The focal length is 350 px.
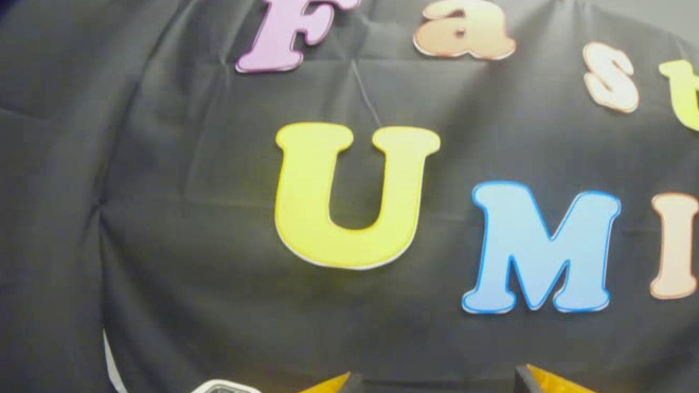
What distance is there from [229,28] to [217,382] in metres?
0.985

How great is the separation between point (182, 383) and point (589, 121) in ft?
4.577

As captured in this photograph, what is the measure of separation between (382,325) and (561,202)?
52.6 cm

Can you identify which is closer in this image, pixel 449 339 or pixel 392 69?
pixel 449 339

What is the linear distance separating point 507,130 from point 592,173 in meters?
0.248

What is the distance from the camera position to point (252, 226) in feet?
2.456

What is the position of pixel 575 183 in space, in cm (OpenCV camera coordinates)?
(52.7, -4.5, 66.9)

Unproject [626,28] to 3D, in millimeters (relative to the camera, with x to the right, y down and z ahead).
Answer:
(814, -659, 678)

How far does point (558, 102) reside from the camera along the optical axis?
695 millimetres

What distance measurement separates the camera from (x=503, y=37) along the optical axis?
2.460 ft

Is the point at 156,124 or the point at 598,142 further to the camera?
the point at 156,124

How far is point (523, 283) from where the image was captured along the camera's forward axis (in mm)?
656

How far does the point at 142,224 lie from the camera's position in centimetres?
78.5

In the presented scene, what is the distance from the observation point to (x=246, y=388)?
20.37 inches

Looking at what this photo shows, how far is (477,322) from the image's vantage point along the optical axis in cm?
66.2

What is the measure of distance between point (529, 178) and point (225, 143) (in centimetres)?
72.7

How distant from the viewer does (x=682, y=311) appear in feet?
1.809

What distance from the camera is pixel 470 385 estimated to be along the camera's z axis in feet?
1.691

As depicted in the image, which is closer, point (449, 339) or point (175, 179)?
point (449, 339)

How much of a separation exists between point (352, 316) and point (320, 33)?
807 millimetres

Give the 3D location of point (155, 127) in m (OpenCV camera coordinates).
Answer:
(-0.534, -0.215, 0.789)
